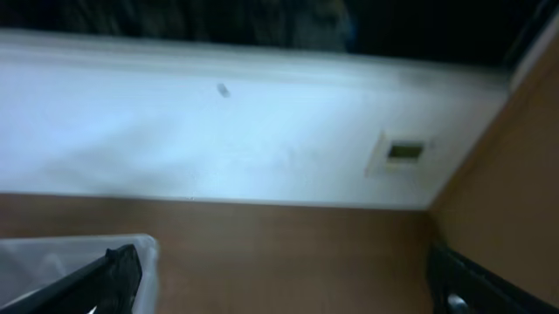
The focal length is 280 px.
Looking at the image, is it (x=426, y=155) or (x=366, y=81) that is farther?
(x=426, y=155)

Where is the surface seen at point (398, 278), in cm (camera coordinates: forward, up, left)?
(64.9, -28.4, -28.1)

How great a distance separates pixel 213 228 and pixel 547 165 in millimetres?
676

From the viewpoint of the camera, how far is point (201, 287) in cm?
59.1

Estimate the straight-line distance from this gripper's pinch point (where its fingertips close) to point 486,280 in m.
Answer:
0.058

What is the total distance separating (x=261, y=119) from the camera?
0.576 meters

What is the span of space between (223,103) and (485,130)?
558 millimetres

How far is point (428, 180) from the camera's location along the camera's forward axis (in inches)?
27.99

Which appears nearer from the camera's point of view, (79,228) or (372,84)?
(372,84)

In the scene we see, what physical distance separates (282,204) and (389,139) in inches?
12.64

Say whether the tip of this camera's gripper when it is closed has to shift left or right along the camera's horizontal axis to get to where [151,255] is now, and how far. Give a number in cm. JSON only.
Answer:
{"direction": "left", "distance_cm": 21.8}

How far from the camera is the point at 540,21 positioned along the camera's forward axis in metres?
0.518

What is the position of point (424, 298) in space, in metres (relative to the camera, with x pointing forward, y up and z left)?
(0.621, -0.317, -0.325)

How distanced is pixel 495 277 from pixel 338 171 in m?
0.621

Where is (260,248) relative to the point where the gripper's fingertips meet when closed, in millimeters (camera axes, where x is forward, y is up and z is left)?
(576, -184, 38)

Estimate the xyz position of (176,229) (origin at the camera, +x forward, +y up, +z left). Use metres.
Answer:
(0.683, -0.179, 0.242)

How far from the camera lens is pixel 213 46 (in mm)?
534

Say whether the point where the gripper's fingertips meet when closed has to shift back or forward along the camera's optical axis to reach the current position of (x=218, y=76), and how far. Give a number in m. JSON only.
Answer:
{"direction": "forward", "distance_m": 0.420}

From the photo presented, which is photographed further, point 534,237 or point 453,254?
point 534,237

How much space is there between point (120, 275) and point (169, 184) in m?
0.661

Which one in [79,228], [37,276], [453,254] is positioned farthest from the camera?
[79,228]

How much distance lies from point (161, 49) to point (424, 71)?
1.666 ft

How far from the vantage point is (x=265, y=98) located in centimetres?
54.3

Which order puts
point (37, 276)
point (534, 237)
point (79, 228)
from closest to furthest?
point (534, 237) < point (37, 276) < point (79, 228)

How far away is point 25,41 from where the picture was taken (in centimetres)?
48.9

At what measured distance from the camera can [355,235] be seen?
72.3 centimetres

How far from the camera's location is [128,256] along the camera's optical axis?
0.088 metres
